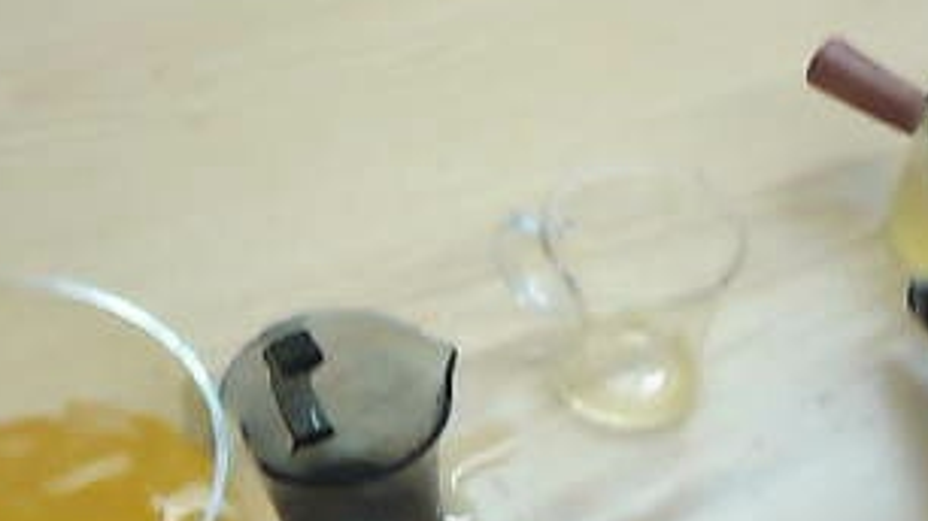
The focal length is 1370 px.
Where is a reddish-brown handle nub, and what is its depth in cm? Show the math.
Location: (847, 74)
Edge pixels: (814, 55), (924, 113)
Size in pixels = sqrt((924 - 814)**2 + (113 - 55)**2) = 124 px
True size ~ 4.4 cm
Distance from the camera = focal length * true size / size in pixels = 1370 * 4.4 / 124 = 48.6 cm
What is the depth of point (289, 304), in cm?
45.1
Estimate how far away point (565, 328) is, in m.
0.450
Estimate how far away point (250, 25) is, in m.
0.551
